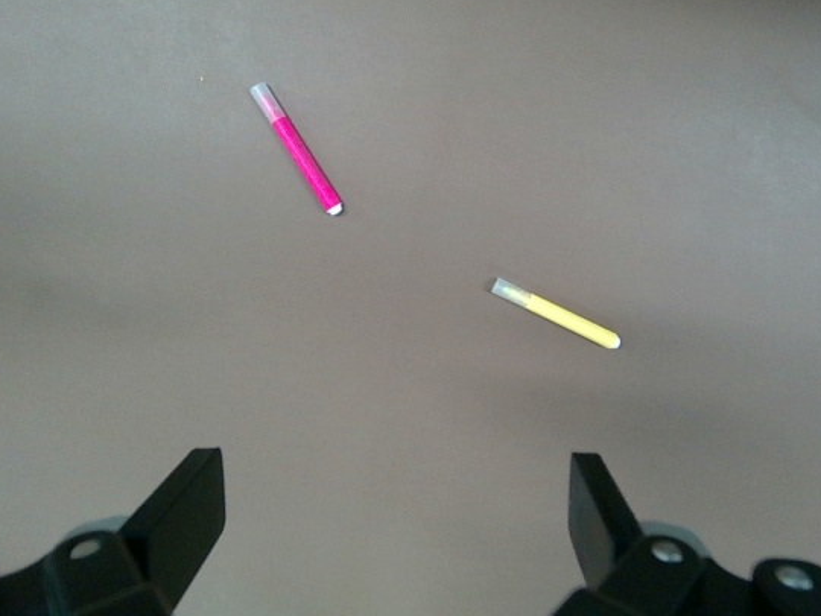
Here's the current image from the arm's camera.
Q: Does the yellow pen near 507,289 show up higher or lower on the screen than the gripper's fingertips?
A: higher
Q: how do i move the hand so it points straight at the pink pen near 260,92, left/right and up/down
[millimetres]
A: left 148 millimetres and up 161 millimetres
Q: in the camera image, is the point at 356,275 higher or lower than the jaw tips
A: higher
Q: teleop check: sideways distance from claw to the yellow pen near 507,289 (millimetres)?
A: right 76 millimetres
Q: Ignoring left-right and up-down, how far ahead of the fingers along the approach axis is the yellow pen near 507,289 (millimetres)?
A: 394 millimetres
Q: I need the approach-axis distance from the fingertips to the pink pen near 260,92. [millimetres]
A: 386 millimetres
